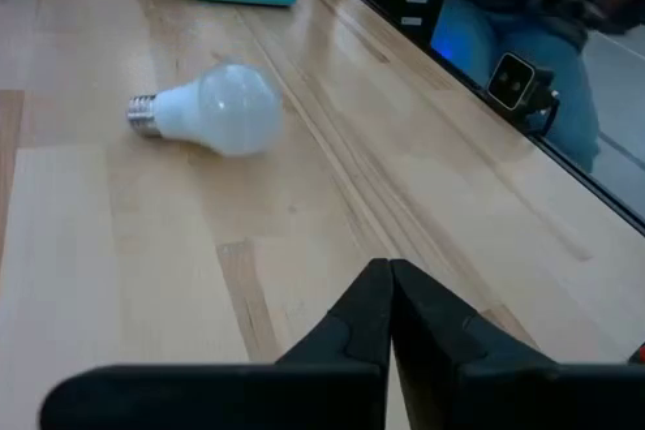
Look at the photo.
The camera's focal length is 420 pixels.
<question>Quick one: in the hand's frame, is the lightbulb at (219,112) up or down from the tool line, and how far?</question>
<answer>Move 2.1 centimetres up.</answer>
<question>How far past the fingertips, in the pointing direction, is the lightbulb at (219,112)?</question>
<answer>Around 15.6 centimetres forward.</answer>
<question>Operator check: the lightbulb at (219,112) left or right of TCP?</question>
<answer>Left, no doubt.</answer>
